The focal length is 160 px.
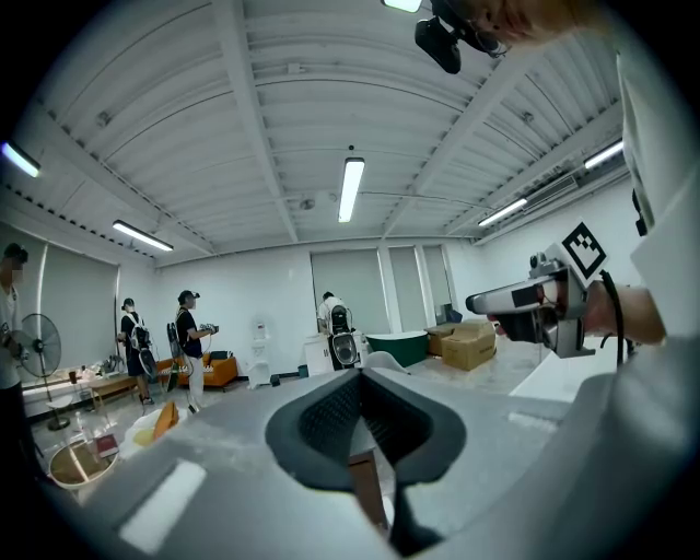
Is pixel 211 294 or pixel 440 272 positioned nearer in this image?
pixel 211 294

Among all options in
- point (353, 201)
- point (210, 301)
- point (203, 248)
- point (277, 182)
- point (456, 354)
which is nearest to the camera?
point (277, 182)

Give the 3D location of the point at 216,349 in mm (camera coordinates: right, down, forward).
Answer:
(-2767, 1360, 2631)

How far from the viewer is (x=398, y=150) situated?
147.3 cm

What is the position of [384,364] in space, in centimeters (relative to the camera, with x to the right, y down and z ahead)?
(28.3, 75.1, 139.4)

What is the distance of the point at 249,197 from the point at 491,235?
5.076 meters

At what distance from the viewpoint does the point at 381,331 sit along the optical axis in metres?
3.357

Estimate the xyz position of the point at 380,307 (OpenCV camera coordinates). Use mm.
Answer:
(568, 544, 3433)

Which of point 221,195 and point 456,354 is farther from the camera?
point 456,354

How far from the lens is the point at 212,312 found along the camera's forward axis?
2.719 metres

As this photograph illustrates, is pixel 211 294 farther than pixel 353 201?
Yes

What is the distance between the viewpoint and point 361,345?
9.203 ft

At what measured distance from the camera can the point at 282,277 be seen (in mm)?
3106

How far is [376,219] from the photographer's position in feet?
9.896

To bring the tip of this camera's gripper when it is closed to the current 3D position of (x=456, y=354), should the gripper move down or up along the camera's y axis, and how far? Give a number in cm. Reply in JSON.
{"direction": "down", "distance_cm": 103.9}

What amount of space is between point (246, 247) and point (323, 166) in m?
2.264

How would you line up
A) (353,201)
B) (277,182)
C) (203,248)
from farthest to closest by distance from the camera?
1. (203,248)
2. (353,201)
3. (277,182)

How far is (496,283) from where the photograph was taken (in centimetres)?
364.8

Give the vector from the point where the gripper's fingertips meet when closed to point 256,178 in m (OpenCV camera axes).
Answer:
(-1.122, -1.248, 1.450)

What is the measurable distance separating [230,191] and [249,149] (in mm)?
724

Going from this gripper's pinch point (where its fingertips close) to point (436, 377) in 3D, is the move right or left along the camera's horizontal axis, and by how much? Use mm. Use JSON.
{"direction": "right", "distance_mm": 1164}

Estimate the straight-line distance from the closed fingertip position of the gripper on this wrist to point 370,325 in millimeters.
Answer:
3357

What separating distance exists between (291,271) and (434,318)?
3.216m

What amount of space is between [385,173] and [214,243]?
3.369 m

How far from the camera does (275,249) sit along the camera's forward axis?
3154 millimetres

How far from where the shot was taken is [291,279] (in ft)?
10.286

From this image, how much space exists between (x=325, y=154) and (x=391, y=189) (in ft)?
3.626
